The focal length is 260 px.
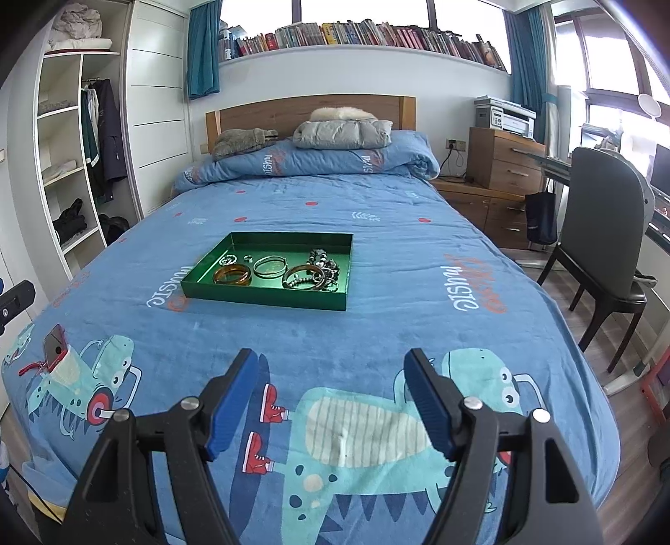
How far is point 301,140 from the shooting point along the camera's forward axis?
1.24 m

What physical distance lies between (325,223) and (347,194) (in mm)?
327

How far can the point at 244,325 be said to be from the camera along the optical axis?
0.37m

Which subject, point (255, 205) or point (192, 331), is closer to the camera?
point (192, 331)

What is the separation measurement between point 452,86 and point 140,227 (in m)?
2.17

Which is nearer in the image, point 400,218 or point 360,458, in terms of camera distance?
point 360,458

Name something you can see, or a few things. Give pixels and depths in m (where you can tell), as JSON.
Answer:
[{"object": "amber bangle", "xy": [233, 277]}, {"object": "tray", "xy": [268, 296], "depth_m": 0.398}, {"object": "phone", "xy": [55, 346]}]

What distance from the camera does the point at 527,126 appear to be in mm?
1170

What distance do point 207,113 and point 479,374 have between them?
2.22 metres

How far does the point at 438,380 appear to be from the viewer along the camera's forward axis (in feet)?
0.28

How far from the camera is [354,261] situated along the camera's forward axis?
521 millimetres

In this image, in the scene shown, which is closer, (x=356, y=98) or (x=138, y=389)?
(x=138, y=389)

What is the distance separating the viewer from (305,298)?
392 mm

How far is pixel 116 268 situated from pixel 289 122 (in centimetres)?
153.4

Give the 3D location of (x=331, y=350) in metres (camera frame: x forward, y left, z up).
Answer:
(0.331, 0.000, -0.089)

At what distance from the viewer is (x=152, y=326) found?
36.7 cm

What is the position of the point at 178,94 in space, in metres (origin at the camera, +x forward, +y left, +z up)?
(1.354, 1.220, 1.489)

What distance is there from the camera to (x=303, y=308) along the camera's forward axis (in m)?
0.40
